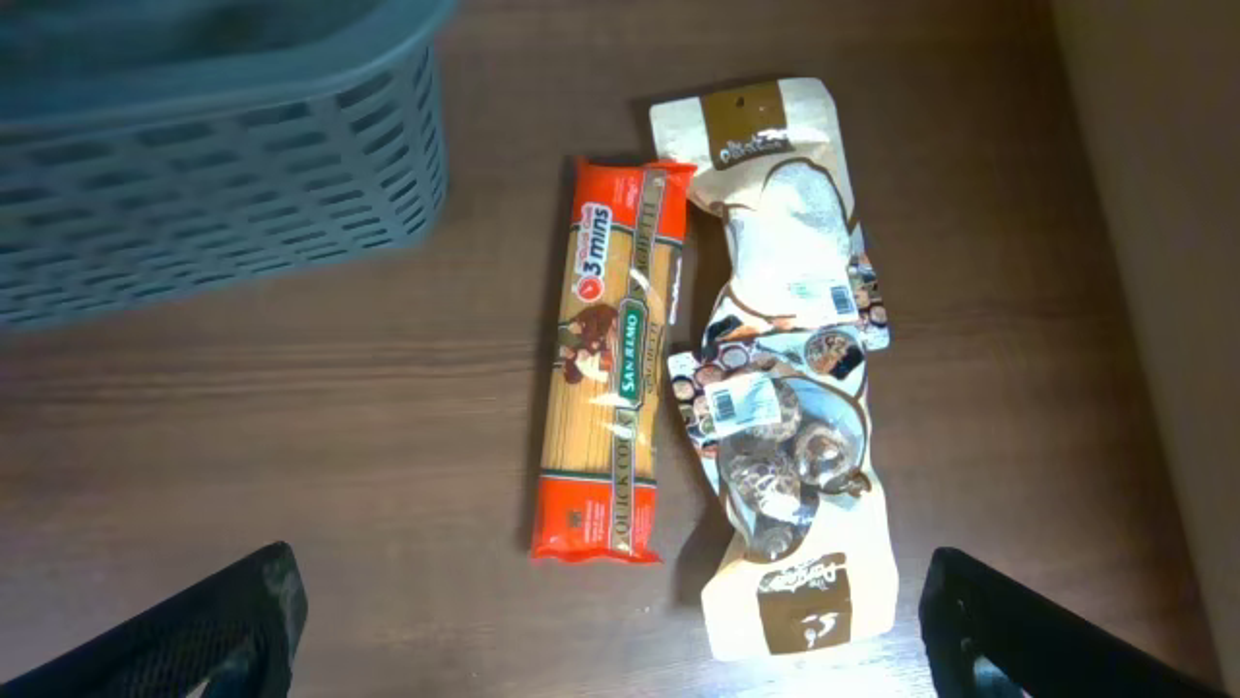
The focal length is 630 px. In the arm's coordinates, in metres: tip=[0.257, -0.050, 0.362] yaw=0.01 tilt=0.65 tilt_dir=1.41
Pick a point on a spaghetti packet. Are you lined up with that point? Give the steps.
Spaghetti packet: at (611, 349)
Going straight down, the gripper lands at: (552, 502)
Error right in the image ≈ 0.039 m
Error up in the image ≈ 0.106 m
Image right, in the arm's axes = (cos(yaw), sin(yaw)) = (cos(0.01), sin(0.01)) = (1.000, 0.010)
Image up, in the arm's axes = (-sin(yaw), cos(yaw)) = (-0.010, 1.000)
Move = error right * image right + error up * image up = 0.039 * (1.000, 0.010) + 0.106 * (-0.010, 1.000) = (0.038, 0.106) m
Goal = tip + move = (0.257, -0.050) + (0.038, 0.106) = (0.295, 0.056) m
Length of the move = sqrt(0.038^2 + 0.106^2) = 0.113 m
Lined up (within 0.02 m)? 0.113 >= 0.02, so no
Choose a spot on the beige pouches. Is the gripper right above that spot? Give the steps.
Beige pouches: at (777, 231)
Going straight down, the gripper lands at: (552, 502)
Error right in the image ≈ 0.169 m
Error up in the image ≈ 0.204 m
Image right, in the arm's axes = (cos(yaw), sin(yaw)) = (cos(0.01), sin(0.01)) = (1.000, 0.010)
Image up, in the arm's axes = (-sin(yaw), cos(yaw)) = (-0.010, 1.000)
Move = error right * image right + error up * image up = 0.169 * (1.000, 0.010) + 0.204 * (-0.010, 1.000) = (0.167, 0.206) m
Goal = tip + move = (0.257, -0.050) + (0.167, 0.206) = (0.424, 0.156) m
Length of the move = sqrt(0.167^2 + 0.206^2) = 0.265 m
Lined up (within 0.02 m)? 0.265 >= 0.02, so no
